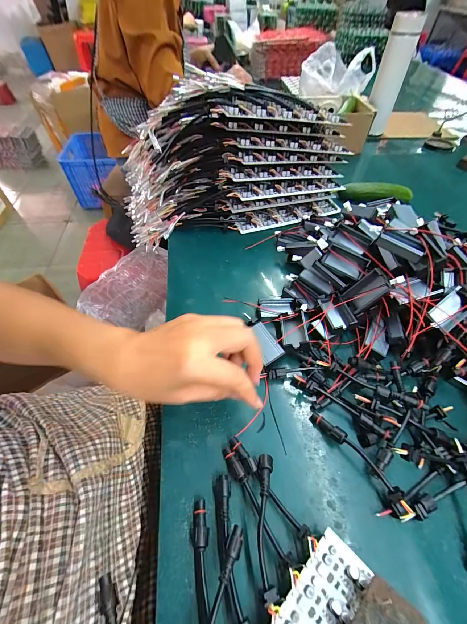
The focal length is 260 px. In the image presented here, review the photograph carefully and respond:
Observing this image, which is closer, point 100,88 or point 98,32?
point 98,32

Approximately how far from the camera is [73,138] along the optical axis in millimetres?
1973

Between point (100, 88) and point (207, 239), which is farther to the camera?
point (100, 88)

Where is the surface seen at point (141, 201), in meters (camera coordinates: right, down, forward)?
(-0.161, -0.194, 0.464)

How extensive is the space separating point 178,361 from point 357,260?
256 mm

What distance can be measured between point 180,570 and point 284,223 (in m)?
0.475

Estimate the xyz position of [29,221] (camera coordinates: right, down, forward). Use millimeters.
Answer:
(-1371, -610, 1774)

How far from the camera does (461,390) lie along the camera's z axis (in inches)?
11.83

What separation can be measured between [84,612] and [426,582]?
27.3 cm

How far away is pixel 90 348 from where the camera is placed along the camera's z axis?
0.227m

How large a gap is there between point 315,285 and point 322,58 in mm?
839

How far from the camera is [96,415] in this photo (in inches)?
13.06

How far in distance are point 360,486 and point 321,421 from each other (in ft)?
0.207

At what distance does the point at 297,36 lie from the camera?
107.0 centimetres

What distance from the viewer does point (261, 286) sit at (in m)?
0.392

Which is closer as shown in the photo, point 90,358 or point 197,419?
point 90,358

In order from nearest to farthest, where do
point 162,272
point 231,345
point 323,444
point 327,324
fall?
1. point 231,345
2. point 323,444
3. point 327,324
4. point 162,272

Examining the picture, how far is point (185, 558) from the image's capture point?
210mm

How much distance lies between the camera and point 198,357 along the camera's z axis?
207 mm

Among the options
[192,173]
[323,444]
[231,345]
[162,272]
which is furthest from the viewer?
[162,272]

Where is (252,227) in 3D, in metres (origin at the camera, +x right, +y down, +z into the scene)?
(0.034, -0.150, 0.473)

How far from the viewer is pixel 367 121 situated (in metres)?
0.602

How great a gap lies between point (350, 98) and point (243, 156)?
1.700 feet
